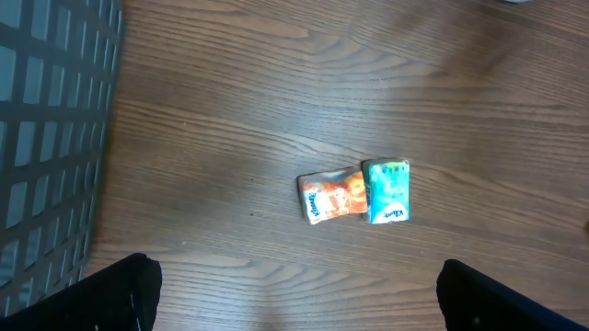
Please estimate the fingertips' distance from the green packet located at (385, 171).
27.6 cm.
